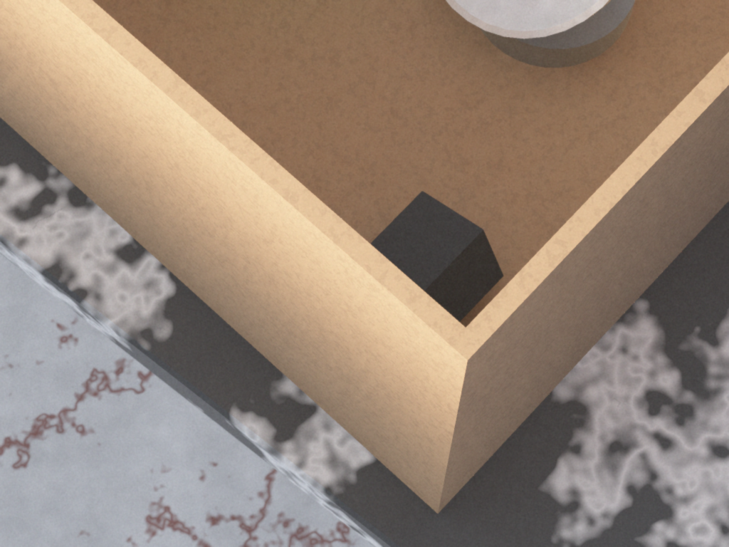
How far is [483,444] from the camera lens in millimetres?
770

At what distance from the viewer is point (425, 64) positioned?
2.847 ft

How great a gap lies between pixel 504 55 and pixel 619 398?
0.511ft

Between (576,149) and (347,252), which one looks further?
(576,149)

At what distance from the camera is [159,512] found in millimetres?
1506

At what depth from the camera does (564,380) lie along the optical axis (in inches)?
32.58

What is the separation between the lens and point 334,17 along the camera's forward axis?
87.4 centimetres

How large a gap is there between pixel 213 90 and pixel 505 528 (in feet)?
0.727

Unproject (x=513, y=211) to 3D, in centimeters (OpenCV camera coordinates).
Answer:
(6.2, -2.6, 84.7)

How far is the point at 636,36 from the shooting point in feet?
2.862

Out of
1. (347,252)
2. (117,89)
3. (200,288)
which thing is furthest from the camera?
(200,288)

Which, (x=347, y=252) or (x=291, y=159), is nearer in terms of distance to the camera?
(x=347, y=252)

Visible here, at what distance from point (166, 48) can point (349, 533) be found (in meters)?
0.698

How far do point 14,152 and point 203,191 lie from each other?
19.4cm

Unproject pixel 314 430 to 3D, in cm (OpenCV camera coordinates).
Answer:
(-2.0, 6.3, 82.0)

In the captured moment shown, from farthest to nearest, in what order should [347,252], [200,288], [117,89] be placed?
[200,288] > [117,89] > [347,252]

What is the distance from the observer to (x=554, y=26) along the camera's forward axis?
0.817 metres

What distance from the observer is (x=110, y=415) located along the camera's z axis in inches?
60.18

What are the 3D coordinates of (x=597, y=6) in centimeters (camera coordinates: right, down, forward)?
(9.2, -10.5, 80.7)

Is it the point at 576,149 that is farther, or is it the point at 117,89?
the point at 576,149

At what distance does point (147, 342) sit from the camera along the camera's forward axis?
0.832 meters

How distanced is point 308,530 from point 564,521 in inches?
27.91

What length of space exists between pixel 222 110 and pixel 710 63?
0.208m
